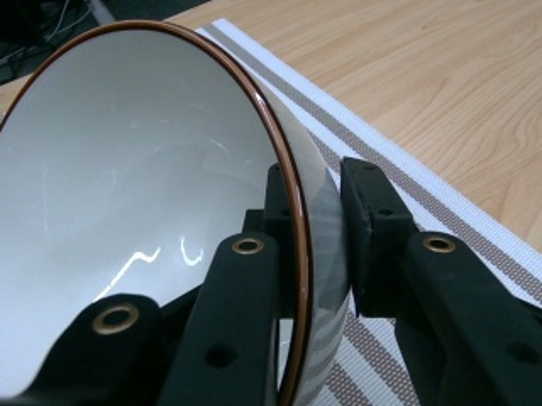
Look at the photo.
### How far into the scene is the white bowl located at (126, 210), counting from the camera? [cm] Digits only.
17.7

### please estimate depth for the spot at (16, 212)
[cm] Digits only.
16.5

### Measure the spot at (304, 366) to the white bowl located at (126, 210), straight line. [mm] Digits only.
130

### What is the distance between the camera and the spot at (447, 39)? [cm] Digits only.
32.3

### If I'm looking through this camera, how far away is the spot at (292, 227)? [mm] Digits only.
83

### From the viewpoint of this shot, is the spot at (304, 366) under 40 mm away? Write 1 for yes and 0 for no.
0

